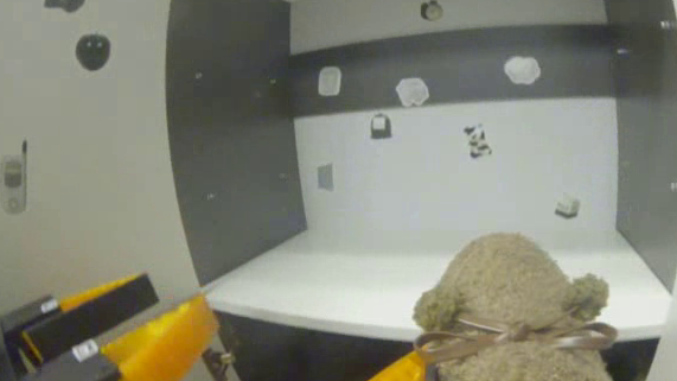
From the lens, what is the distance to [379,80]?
1.796ft

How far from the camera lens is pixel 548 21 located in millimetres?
415

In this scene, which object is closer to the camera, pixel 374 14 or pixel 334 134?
pixel 374 14

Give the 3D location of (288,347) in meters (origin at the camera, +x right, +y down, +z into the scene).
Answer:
(-0.091, 0.274, 0.552)

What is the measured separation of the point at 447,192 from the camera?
0.540 metres

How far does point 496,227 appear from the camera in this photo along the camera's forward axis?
514mm

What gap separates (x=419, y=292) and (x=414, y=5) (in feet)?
1.472

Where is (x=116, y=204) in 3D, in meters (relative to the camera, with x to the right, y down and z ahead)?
(-0.216, 0.014, 0.321)

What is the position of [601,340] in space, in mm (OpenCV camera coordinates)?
(80, 56, 91)

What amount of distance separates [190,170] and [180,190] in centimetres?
2.9

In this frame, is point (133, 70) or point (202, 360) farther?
point (202, 360)

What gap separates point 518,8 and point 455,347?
1.685 feet

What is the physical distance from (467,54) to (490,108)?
9.5 cm

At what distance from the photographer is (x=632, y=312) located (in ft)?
0.750

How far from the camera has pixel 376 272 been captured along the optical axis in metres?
0.437

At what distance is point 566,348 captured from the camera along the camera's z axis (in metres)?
0.092

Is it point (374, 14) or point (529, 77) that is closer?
point (529, 77)

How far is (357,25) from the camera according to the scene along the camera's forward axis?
0.541 metres

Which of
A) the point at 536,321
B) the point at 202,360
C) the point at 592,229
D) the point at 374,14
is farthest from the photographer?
the point at 374,14

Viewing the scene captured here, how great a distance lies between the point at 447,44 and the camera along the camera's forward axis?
19.29 inches

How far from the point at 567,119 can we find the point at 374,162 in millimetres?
296

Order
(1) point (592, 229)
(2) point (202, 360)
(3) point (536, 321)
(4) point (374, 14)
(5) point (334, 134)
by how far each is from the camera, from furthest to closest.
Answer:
(5) point (334, 134) → (4) point (374, 14) → (1) point (592, 229) → (2) point (202, 360) → (3) point (536, 321)

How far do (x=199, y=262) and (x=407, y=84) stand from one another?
1.281 feet
